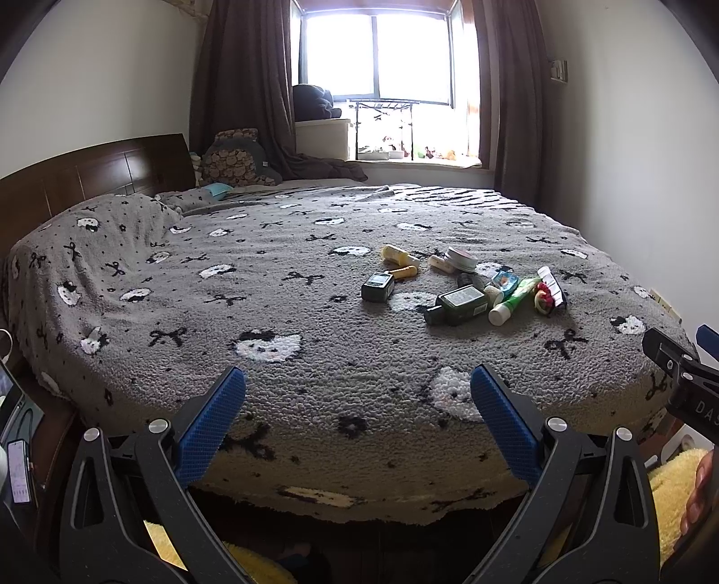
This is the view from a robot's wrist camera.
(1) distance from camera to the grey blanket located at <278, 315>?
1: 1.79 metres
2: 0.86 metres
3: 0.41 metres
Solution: 3: 0.41 metres
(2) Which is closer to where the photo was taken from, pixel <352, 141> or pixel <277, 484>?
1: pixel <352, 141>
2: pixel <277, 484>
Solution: 2: pixel <277, 484>
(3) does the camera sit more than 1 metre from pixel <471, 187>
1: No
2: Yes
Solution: 2: Yes
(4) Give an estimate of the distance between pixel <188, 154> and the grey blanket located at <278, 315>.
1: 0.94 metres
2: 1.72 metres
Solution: 2: 1.72 metres
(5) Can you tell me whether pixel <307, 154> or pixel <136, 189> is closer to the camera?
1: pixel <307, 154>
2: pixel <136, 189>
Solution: 2: pixel <136, 189>
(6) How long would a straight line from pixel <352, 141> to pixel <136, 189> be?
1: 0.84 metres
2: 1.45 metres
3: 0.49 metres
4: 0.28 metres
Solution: 2: 1.45 metres
